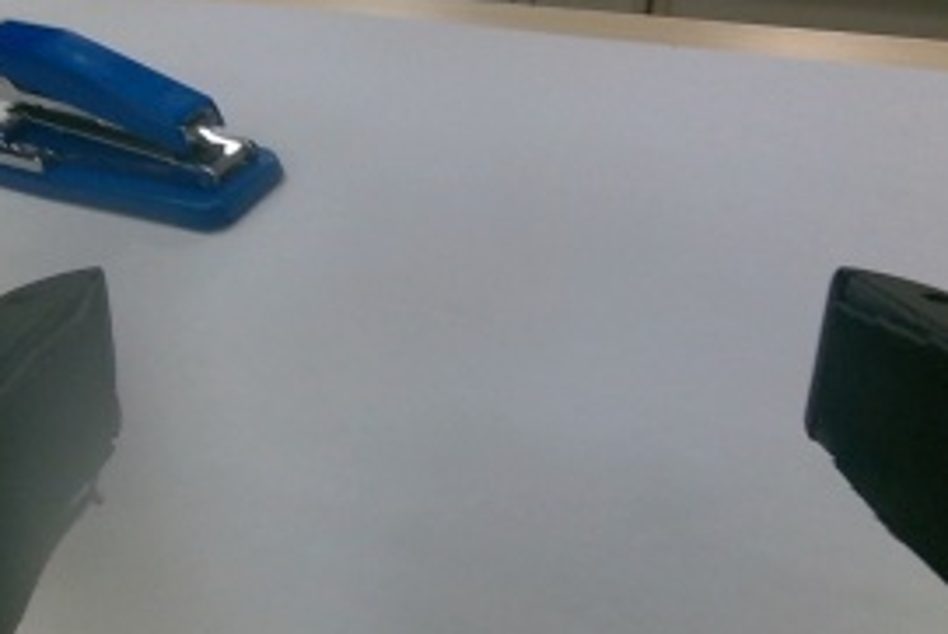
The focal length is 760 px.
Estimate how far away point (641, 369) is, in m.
0.210
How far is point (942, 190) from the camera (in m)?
0.270
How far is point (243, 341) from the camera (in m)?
0.230
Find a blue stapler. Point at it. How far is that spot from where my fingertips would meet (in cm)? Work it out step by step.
Where the fingertips would meet: at (450, 306), depth ≈ 11.2 cm
Blue stapler: at (110, 141), depth ≈ 29.6 cm
Ahead = object depth − fingertip depth = 29.6 − 11.2 = 18.4 cm
Right of the fingertips ≈ -11.8 cm
Down from the fingertips ≈ -5.0 cm
Total distance = √(ahead² + right² + down²) = √(18.4² + (-11.8)² + (-5.0)²) = 22.4 cm
